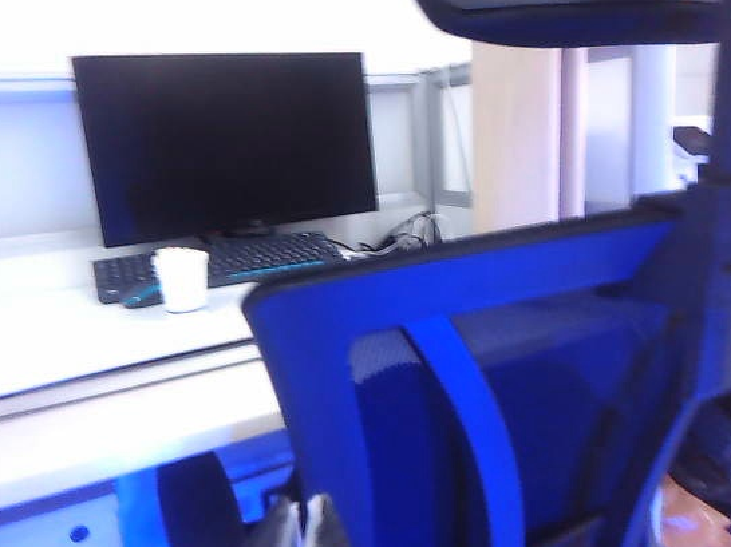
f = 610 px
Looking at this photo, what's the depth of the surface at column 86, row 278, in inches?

Approximately 48.5 inches

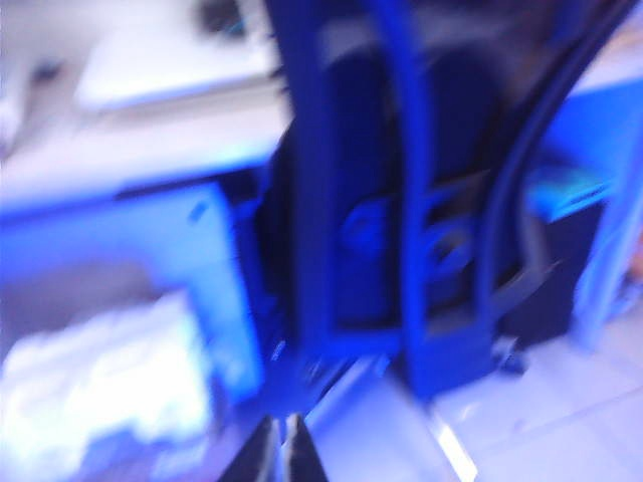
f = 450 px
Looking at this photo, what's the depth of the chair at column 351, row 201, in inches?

Approximately 21.2 inches

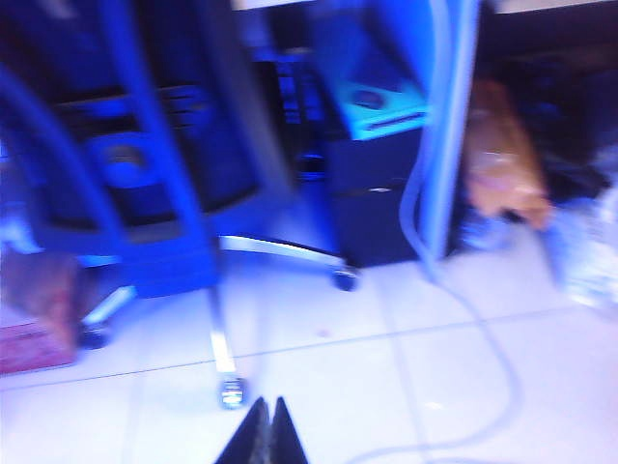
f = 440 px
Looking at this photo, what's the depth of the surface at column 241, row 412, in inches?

Approximately 35.0 inches

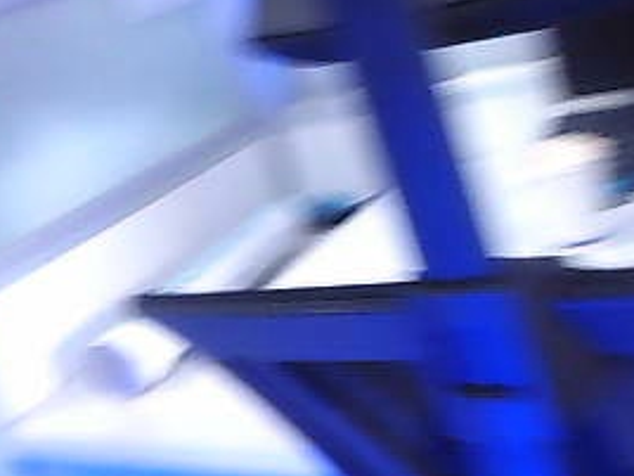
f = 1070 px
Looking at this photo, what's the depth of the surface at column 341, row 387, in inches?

Approximately 22.4 inches

